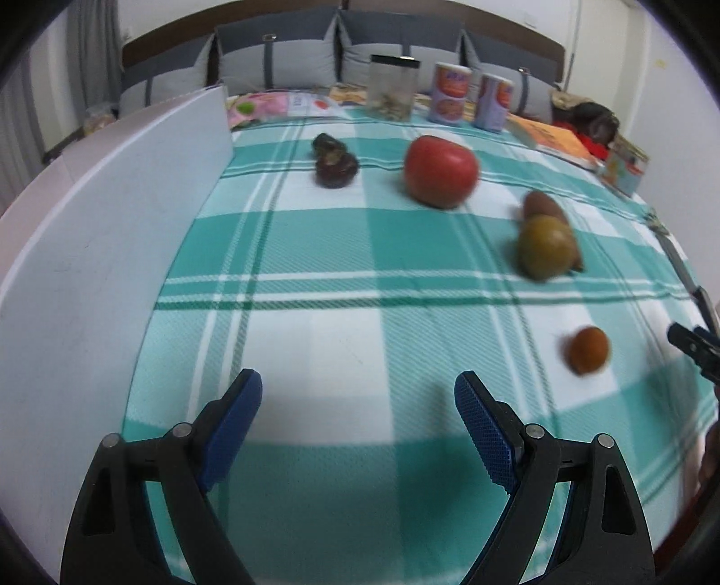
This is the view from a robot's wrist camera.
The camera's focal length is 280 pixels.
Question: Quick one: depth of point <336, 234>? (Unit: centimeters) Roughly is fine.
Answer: 20 cm.

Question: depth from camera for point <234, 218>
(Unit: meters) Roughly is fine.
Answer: 0.21 m.

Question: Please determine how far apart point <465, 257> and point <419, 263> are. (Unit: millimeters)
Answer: 37 mm.

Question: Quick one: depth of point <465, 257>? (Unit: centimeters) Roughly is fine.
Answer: 19 cm.

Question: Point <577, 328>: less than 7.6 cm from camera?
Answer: No.

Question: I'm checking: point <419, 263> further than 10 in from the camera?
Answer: No.

